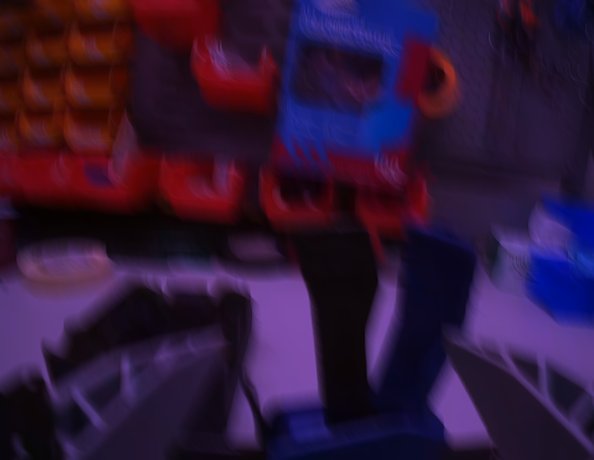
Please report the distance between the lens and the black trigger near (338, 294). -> approximately 0.094 m
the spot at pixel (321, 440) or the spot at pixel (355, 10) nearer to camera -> the spot at pixel (321, 440)
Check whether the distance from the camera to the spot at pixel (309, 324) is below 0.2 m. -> no
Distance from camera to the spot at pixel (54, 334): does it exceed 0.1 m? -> yes
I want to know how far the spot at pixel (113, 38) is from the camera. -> approximately 0.570 m
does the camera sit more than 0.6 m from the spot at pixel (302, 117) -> no
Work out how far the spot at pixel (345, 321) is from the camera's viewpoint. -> approximately 0.095 m
